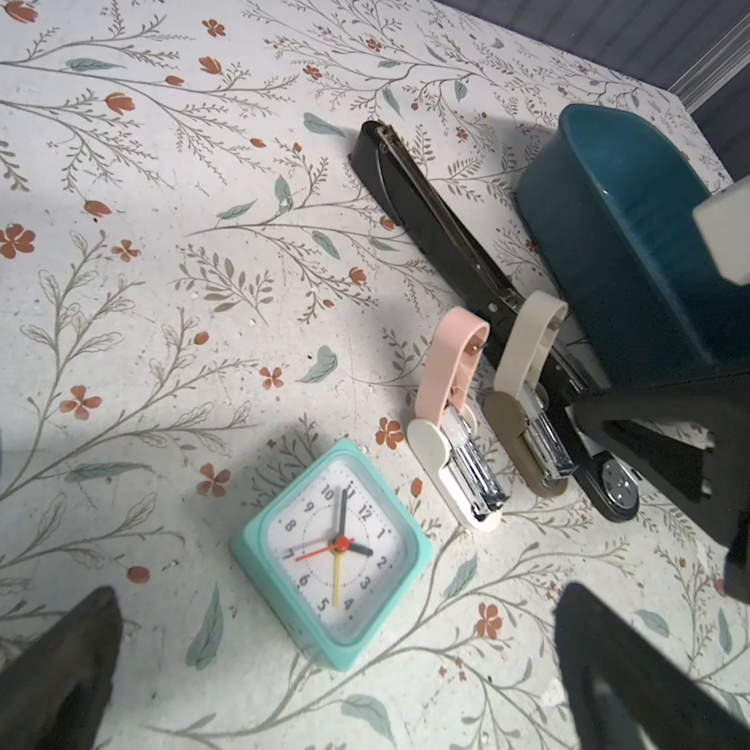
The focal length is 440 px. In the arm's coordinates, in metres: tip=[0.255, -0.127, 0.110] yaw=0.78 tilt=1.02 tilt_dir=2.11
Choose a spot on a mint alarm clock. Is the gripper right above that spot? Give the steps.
Mint alarm clock: at (334, 549)
Going straight down, the gripper lands at: (242, 617)
Offset right in the image: about 0.030 m
Offset up in the image: about 0.021 m
Image right, in the arm's axes = (cos(yaw), sin(yaw)) = (cos(0.78), sin(0.78)) = (0.711, 0.703)
Image up, in the arm's axes = (-sin(yaw), cos(yaw)) = (-0.703, 0.711)
Move = offset right * image right + offset up * image up = 0.030 * (0.711, 0.703) + 0.021 * (-0.703, 0.711) = (0.007, 0.036) m
New position = tip + move = (0.255, -0.127) + (0.007, 0.036) = (0.262, -0.091) m
Length of the move = sqrt(0.007^2 + 0.036^2) = 0.037 m
Lined up (within 0.02 m)? 0.037 >= 0.02, so no
